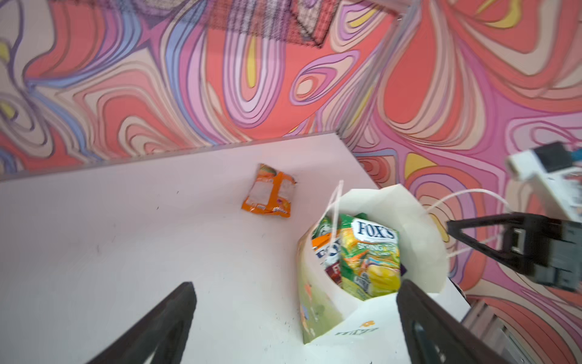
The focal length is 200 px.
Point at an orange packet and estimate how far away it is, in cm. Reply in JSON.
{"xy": [269, 196], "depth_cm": 56.3}
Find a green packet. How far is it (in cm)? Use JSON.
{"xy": [368, 241], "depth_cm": 34.2}
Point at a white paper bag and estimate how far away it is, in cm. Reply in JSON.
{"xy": [338, 317], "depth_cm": 28.1}
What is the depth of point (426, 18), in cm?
59.9
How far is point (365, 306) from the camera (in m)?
0.248
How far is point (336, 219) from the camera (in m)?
0.352
